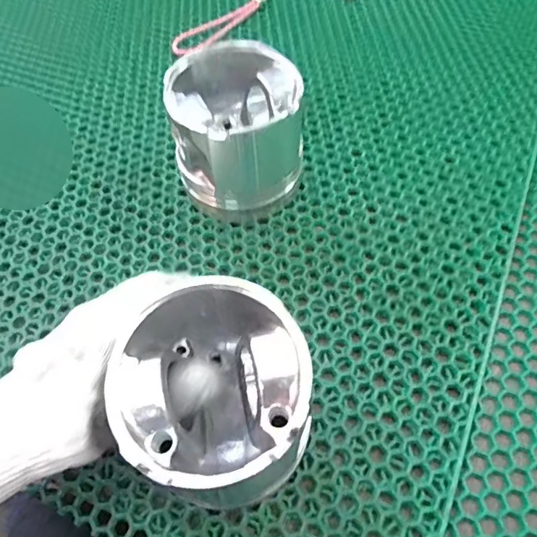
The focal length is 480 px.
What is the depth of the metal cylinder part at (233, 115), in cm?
35.0
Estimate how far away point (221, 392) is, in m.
0.21
